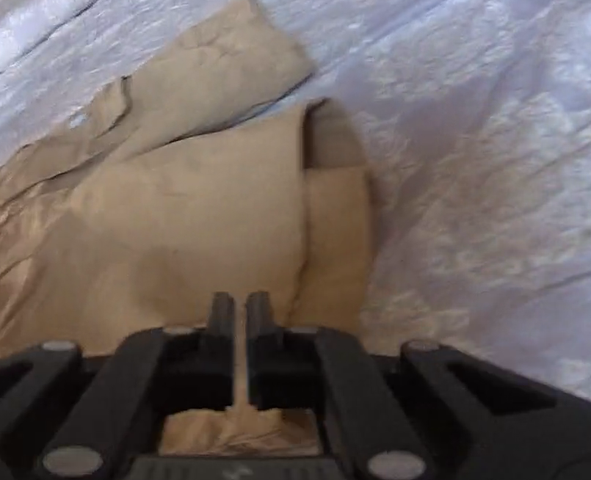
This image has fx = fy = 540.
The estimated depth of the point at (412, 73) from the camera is 0.318 meters.
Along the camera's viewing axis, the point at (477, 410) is 0.070 meters out.
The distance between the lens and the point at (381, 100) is 0.318 meters.
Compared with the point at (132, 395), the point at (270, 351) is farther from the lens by 0.027 meters.
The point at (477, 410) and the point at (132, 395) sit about 0.048 meters from each other.
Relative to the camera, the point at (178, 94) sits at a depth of 0.432 meters.
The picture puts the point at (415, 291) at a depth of 0.227 meters.
